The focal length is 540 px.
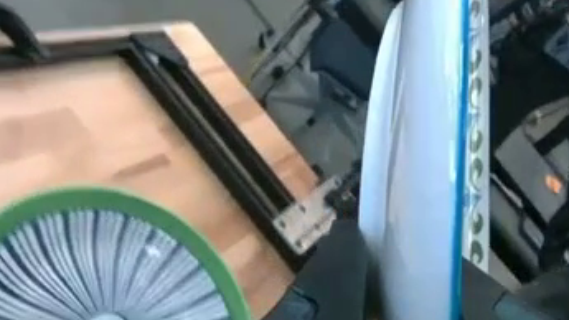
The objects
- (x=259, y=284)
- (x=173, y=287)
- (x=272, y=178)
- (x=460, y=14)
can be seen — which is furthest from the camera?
(x=272, y=178)

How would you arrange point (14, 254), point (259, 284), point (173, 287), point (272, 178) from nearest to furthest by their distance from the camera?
point (14, 254), point (173, 287), point (259, 284), point (272, 178)

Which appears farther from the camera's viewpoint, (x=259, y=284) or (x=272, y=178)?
(x=272, y=178)

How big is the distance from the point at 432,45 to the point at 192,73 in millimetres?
665

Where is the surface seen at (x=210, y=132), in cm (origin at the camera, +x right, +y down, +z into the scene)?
(-9.1, -3.4, 67.8)

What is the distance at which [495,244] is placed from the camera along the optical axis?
100.6cm

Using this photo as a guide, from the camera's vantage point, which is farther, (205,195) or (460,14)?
(205,195)

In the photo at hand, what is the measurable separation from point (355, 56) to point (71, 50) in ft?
5.44

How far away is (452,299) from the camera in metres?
0.07

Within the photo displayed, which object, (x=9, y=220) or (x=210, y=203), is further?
(x=210, y=203)

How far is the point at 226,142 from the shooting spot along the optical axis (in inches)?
27.37

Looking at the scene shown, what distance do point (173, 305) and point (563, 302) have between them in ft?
1.05

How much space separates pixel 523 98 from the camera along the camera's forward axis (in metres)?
0.52

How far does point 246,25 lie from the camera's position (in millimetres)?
2909

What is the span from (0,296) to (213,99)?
1.278 ft

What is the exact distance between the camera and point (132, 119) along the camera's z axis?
624mm

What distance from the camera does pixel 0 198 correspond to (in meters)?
0.47

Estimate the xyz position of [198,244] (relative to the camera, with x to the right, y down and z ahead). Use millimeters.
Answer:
(-80, 81, 519)

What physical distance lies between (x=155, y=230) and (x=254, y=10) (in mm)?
2725

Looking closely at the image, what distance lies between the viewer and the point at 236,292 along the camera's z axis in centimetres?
51.3

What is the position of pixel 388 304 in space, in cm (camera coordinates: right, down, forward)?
(1.6, 2.3, 8.3)

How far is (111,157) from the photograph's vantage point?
57.3 cm

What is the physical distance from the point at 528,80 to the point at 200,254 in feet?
1.19
